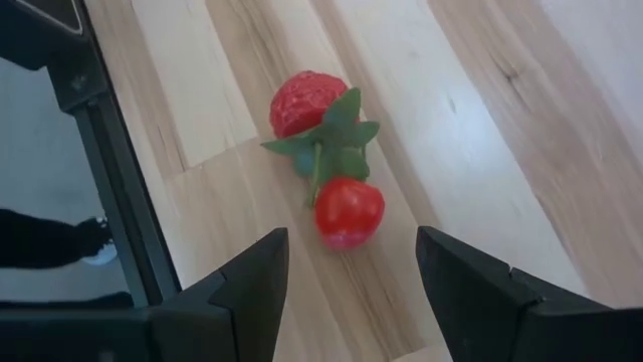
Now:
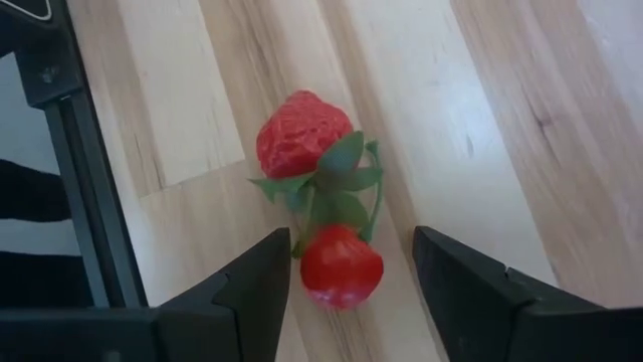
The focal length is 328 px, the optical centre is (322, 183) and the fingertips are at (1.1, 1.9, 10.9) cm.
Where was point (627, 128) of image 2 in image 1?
[579, 73]
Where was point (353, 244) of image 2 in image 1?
[357, 186]
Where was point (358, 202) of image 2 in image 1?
[359, 156]
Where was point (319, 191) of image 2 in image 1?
[325, 149]
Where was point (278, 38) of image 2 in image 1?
[278, 33]
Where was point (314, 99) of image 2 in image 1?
[315, 72]
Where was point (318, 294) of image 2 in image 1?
[332, 236]
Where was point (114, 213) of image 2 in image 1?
[142, 200]
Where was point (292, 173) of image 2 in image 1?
[303, 128]
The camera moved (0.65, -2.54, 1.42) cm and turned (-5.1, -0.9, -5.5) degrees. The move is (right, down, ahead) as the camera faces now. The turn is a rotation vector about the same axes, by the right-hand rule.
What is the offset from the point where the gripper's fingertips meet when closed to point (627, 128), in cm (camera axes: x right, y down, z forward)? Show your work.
Same point in image 1: (579, 73)
Lens distortion: small
With the camera's turn undone = (579, 73) rotated by (5.1, 0.9, 5.5) degrees = (607, 65)
Shift in y = 65 - 128 = -63 px
Pixels from centre = 65 - 183 = -118 px
Depth = (focal length * move down - pixels from centre * move ahead) / shift = (328 * (-2.54) - (-118) * 1.42) / (-63) = (-833.12 - (-167.56)) / (-63) = -665.56 / (-63) = 10.6 cm
Right of the camera = (x - centre x) * depth / focal length = (627 - 322) * 10.6 / 328 = 9.9 cm
Down from the camera = (y - centre y) * depth / focal length = (128 - 183) * 10.6 / 328 = -1.8 cm
Offset = (right, down, depth) - fingertips = (9.9, -1.8, 10.6) - (1.1, 1.9, 10.9) = (8.8, -3.7, -0.3) cm
Would closing now pinch that exact spot? no
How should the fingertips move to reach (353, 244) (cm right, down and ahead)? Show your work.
Same point in image 1: (357, 186)
Lens distortion: small
With the camera's turn undone = (357, 186) rotated by (5.1, 0.9, 5.5) degrees = (363, 160)
Shift in y = 160 - 244 = -84 px
Pixels from centre = 160 - 183 = -23 px
Depth = (focal length * move down - pixels from centre * move ahead) / shift = (328 * (-2.54) - (-23) * 1.42) / (-84) = (-833.12 - (-32.66)) / (-84) = -800.46 / (-84) = 9.5 cm
Right of the camera = (x - centre x) * depth / focal length = (353 - 322) * 9.5 / 328 = 0.9 cm
Down from the camera = (y - centre y) * depth / focal length = (244 - 183) * 9.5 / 328 = 1.8 cm
Offset = (right, down, depth) - fingertips = (0.9, 1.8, 9.5) - (1.1, 1.9, 10.9) = (-0.2, -0.1, -1.4) cm
Would closing now pinch that exact spot? yes
